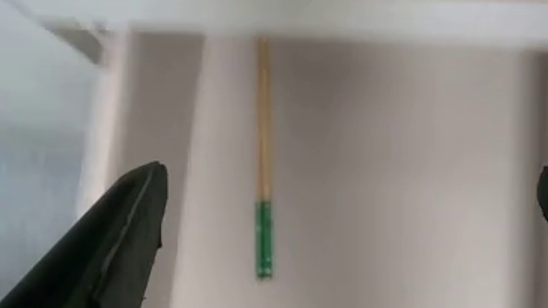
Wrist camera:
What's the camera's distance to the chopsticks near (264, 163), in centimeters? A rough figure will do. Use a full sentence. The chopsticks near (264, 163) is at a depth of 44cm.
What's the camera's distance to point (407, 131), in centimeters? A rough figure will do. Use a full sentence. Point (407, 131) is at a depth of 41cm.
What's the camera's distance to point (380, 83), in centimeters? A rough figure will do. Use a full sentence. Point (380, 83) is at a depth of 42cm.
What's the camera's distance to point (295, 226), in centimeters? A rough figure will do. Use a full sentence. Point (295, 226) is at a depth of 43cm.
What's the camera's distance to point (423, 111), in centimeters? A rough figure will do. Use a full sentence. Point (423, 111) is at a depth of 41cm.
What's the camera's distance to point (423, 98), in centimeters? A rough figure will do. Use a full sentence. Point (423, 98) is at a depth of 41cm.
